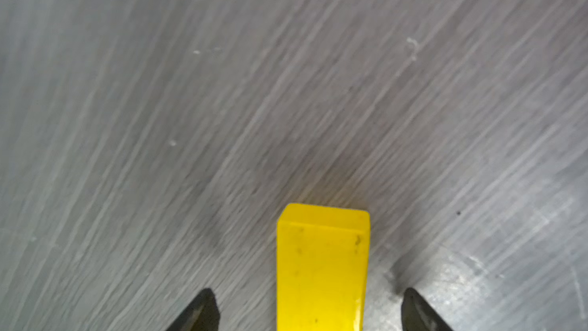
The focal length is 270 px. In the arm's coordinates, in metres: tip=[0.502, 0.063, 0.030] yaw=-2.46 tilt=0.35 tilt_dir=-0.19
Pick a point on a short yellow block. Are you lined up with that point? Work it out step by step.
Short yellow block: pixel (322, 237)
Spot straight below the gripper: (316, 300)
Offset right in the picture ≈ 0.002 m
Offset up in the picture ≈ 0.024 m
Picture right, in the arm's axes = (cos(yaw), sin(yaw)) = (cos(-2.46), sin(-2.46)) = (-0.777, -0.630)
Picture up, in the arm's axes = (-sin(yaw), cos(yaw)) = (0.630, -0.777)
Move = offset right · picture right + offset up · picture up = 0.002 · (-0.777, -0.630) + 0.024 · (0.630, -0.777) = (0.014, -0.020) m
Target = tip + move = (0.502, 0.063) + (0.014, -0.020) = (0.516, 0.043) m
Length of the move = √(0.014² + (-0.020)²) = 0.024 m
Lined up (within 0.02 m)? 0.024 ≥ 0.02, so no
